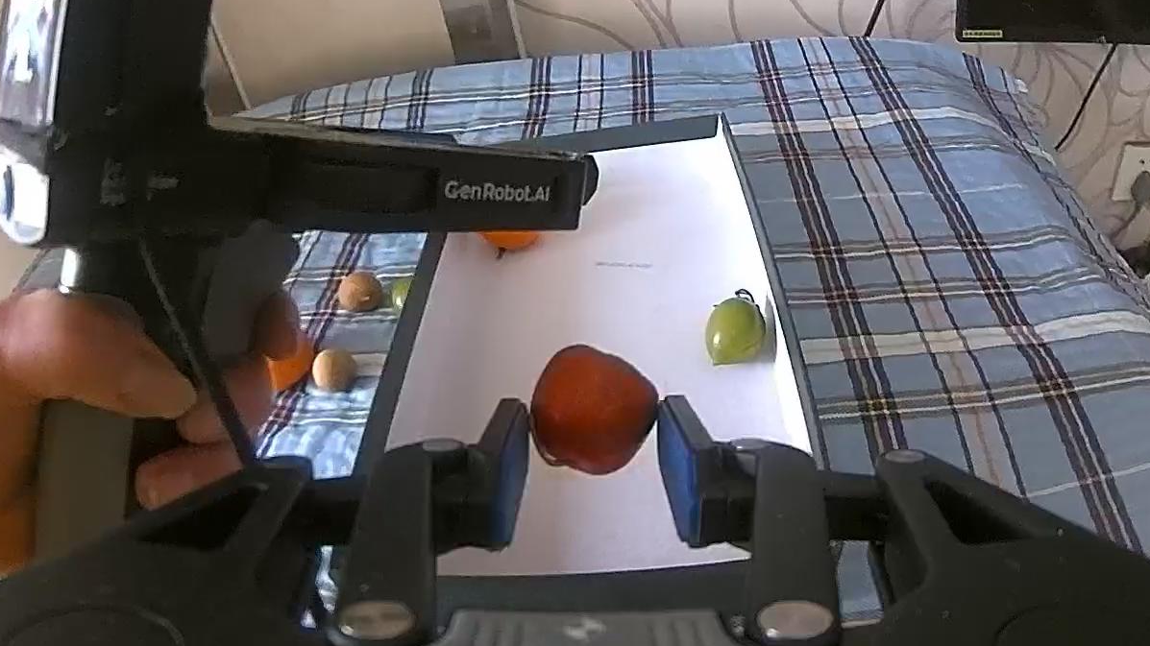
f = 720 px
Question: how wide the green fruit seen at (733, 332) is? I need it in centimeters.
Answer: 3 cm.

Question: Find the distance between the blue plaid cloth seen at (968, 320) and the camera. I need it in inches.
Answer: 13 in.

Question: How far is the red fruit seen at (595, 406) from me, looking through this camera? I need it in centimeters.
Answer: 14 cm.

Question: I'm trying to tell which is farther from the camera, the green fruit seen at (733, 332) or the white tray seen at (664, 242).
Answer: The white tray.

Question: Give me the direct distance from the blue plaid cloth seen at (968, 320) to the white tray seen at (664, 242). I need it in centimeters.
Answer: 17 cm.

